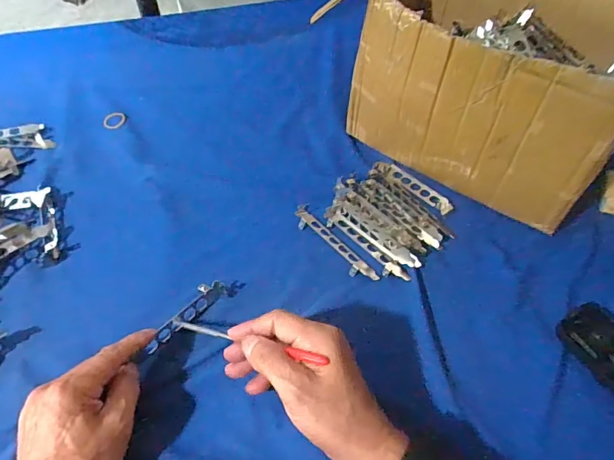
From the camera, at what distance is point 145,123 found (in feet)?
2.02

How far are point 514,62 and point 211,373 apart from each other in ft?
1.28

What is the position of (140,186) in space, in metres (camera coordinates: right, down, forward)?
(-0.204, -0.053, 0.535)

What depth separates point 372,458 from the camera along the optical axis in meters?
0.29

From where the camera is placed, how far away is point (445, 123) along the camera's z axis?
0.47m

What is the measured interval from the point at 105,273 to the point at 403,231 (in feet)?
1.07

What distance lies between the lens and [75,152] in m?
0.58

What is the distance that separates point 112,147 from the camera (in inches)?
22.88

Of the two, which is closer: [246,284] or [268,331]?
[268,331]

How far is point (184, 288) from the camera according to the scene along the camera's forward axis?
0.45m

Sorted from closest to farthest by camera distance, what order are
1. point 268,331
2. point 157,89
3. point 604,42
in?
point 268,331, point 604,42, point 157,89

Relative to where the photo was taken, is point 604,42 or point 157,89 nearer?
point 604,42

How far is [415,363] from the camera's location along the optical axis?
401mm

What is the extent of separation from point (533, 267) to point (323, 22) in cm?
59.2

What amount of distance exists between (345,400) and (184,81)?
0.59 meters

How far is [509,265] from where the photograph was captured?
18.91 inches

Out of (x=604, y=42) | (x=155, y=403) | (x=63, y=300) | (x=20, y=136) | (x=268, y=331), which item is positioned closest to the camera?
(x=268, y=331)

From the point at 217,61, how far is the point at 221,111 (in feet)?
0.55

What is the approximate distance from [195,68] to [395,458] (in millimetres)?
669

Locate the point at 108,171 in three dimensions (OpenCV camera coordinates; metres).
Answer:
(-0.252, -0.074, 0.552)

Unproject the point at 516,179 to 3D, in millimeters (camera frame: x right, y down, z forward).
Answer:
(228, -54, 469)

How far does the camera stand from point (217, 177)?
544 mm
